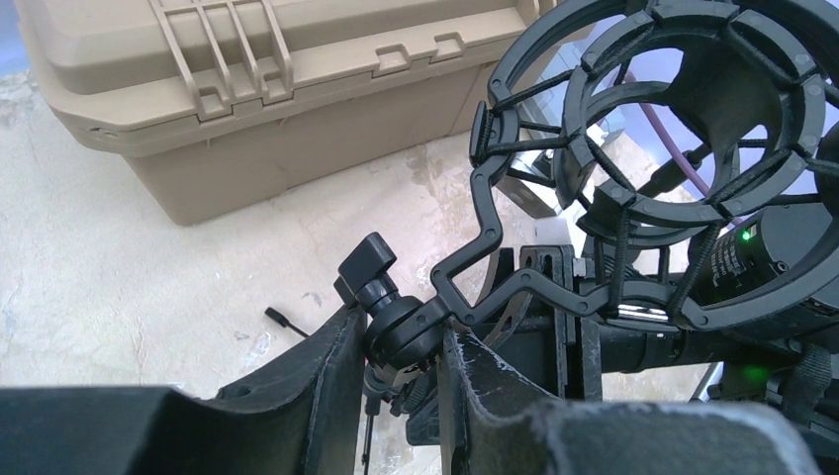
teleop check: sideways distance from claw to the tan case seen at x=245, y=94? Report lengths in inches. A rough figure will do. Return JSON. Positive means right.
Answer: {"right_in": -4}
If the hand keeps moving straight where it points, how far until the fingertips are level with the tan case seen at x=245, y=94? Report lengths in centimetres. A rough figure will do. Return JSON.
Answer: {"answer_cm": 15}
